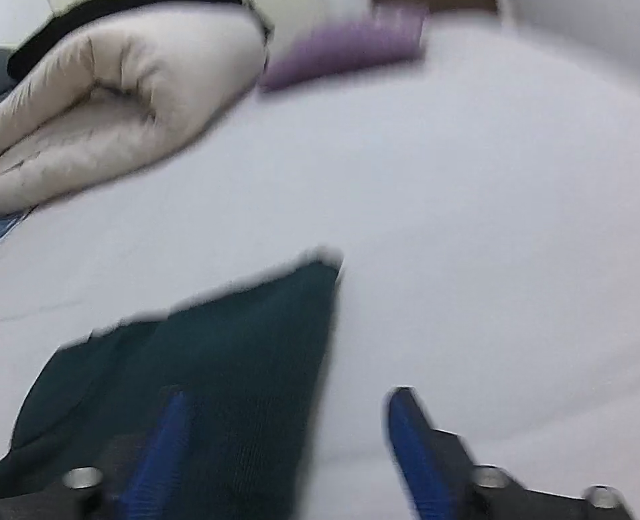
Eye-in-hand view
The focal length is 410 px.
viewer distance to the spot at pixel <252, 390> - 27 cm
closer to viewer the spot at pixel <141, 21> vs the spot at pixel <583, 211> - The spot at pixel <583, 211>
farther object (the spot at pixel <107, 13> | the spot at pixel <354, 137>) - The spot at pixel <107, 13>
depth of the spot at pixel <490, 26> - 100 cm
depth reading for the spot at pixel <114, 44> - 69 cm
3D distance between the spot at pixel <252, 390> and the spot at pixel <583, 211> - 35 cm
